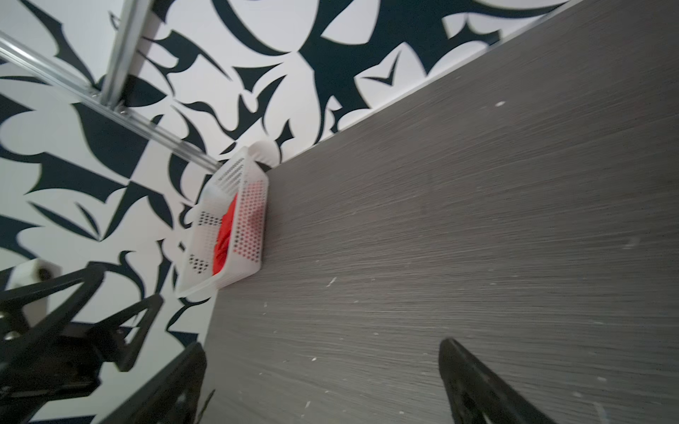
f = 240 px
In this photo, of the point at (407, 282) and the point at (530, 345), the one closer to the camera is the point at (530, 345).
The 3D distance between the point at (530, 345) and the point at (535, 378) comes to 25 millimetres.
The point at (110, 333) lies at roughly 280 millimetres from the camera.
